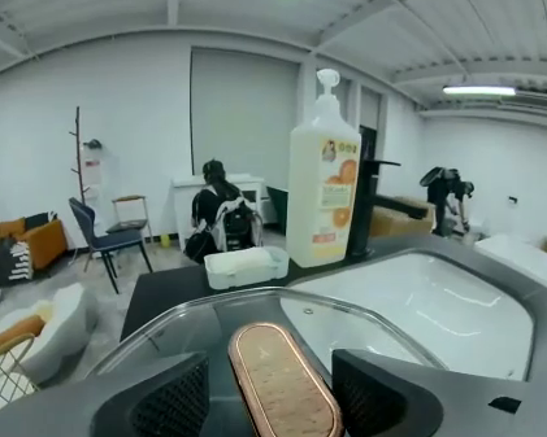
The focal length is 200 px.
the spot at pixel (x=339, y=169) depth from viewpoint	0.282 m
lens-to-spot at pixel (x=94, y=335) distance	0.867 m
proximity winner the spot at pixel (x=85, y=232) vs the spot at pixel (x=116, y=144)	the spot at pixel (x=85, y=232)
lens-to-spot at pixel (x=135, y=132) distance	2.106 m
